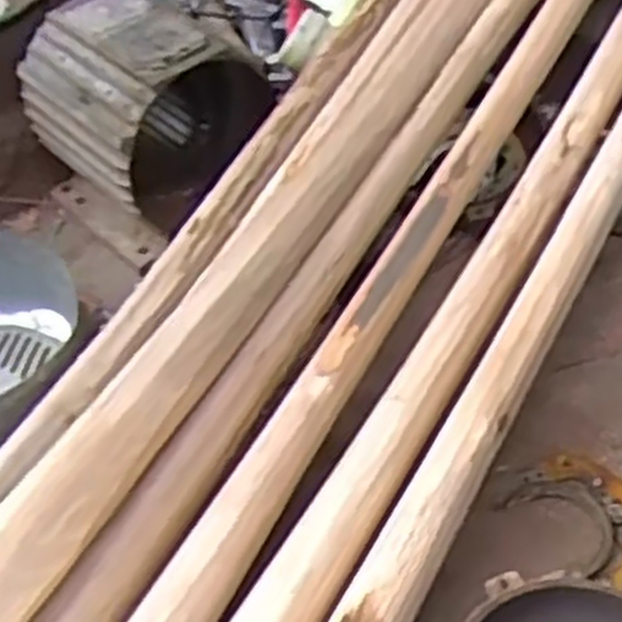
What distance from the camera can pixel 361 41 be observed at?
0.78m

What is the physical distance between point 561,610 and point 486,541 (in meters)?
0.07

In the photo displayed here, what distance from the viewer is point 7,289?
2.411 ft

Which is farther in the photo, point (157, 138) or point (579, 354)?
point (157, 138)

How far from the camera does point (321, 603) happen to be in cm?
49.0

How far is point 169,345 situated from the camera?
54.1 centimetres

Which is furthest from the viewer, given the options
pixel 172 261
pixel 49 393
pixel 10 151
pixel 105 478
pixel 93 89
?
pixel 10 151

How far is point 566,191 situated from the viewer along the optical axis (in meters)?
0.67

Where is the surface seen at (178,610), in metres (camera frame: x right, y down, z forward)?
(-0.074, 0.167, 0.492)

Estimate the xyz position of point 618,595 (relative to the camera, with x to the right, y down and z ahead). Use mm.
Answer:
(180, 166, 514)

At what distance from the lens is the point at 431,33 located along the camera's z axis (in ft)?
2.37

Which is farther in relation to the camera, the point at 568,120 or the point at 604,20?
the point at 604,20

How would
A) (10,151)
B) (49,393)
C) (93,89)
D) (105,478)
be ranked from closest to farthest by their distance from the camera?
(105,478) < (49,393) < (93,89) < (10,151)

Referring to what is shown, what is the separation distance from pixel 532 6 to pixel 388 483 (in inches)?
17.30

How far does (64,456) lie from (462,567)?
0.25 m

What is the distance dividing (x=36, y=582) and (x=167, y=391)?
0.422ft

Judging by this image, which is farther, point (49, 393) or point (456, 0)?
point (456, 0)

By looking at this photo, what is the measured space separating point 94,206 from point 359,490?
1.454 ft

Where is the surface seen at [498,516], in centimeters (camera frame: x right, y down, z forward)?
(12.5, 13.6, 58.8)

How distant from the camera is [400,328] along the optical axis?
0.64 m

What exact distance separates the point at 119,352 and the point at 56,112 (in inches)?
10.37

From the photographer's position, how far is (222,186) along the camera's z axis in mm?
700

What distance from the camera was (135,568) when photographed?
508 millimetres
